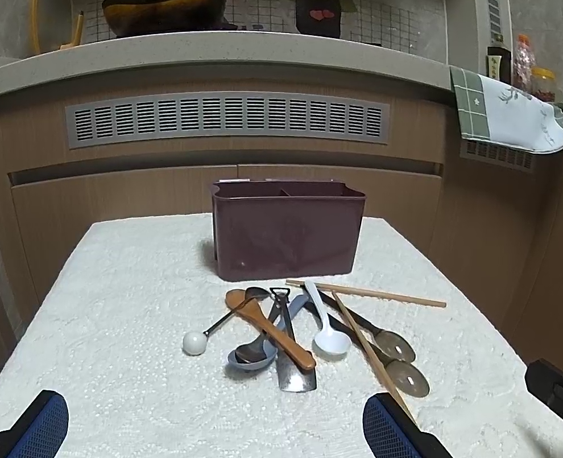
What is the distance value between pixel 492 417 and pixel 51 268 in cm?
76.5

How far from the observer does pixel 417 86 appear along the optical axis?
25.04 inches

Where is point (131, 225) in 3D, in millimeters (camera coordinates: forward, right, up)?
(569, -259, 11)

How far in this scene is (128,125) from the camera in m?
0.55

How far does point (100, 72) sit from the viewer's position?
0.51 m

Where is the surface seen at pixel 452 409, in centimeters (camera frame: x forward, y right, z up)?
(24.9, 15.7, -14.4)

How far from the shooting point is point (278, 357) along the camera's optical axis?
29.2cm

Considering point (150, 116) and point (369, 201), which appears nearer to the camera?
point (150, 116)

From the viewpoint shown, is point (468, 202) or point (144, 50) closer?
point (144, 50)

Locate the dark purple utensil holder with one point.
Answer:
[288,229]

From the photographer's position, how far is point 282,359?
28.8cm

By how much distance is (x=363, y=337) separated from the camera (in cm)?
32.4

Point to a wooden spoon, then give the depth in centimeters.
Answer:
[270,329], 31.9 centimeters

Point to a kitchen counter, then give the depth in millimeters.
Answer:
[212, 46], 516 millimeters

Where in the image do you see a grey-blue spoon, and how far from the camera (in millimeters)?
[251, 357], 275 millimeters

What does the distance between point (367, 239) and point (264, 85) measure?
31.5cm

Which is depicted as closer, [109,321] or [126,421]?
[126,421]

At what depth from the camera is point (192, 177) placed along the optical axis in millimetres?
612

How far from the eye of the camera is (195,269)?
439mm

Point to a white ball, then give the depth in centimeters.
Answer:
(194, 344), 29.1 centimeters

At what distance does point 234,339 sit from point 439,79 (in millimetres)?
626

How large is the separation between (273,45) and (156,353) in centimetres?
50.5
